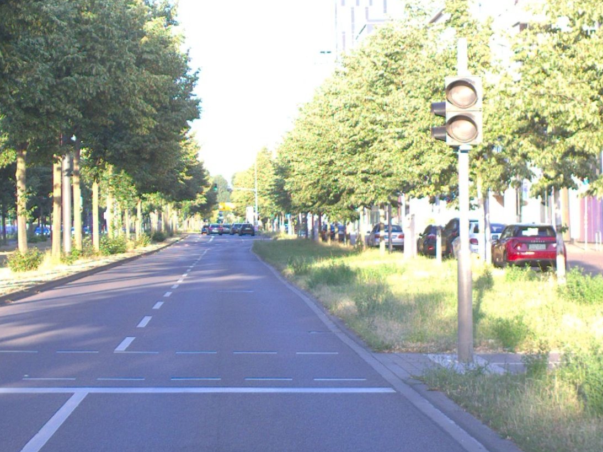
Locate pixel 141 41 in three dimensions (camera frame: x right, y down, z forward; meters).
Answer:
(-4.55, -5.22, 53.69)

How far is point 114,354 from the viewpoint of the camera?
72.9ft

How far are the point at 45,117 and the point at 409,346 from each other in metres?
31.2

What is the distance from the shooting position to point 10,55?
33750 millimetres

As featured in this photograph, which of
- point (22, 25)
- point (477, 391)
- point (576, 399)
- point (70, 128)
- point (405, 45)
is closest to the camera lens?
point (576, 399)

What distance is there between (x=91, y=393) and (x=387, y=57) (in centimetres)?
5876

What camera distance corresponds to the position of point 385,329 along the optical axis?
84.0ft

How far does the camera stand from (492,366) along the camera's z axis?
2048 cm

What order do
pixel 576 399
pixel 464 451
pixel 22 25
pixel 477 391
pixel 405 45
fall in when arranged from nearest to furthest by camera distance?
pixel 464 451 < pixel 576 399 < pixel 477 391 < pixel 22 25 < pixel 405 45

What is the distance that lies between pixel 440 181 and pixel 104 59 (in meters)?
10.3

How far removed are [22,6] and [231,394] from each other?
18.3 meters

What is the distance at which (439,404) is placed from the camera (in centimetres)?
1617

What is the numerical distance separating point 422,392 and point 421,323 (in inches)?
366

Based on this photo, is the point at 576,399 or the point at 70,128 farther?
the point at 70,128

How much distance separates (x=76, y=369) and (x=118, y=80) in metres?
32.7

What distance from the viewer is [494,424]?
1402 centimetres

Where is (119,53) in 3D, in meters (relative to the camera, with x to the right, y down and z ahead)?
(-5.16, -4.87, 53.39)

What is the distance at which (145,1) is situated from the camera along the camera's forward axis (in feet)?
210

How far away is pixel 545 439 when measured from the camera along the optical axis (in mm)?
12631

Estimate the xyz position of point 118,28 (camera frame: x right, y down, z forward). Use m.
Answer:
(-5.15, -5.52, 53.21)

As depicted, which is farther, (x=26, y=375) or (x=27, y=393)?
(x=26, y=375)

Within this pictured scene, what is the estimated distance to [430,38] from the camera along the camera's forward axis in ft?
208

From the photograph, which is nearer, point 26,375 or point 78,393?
point 78,393
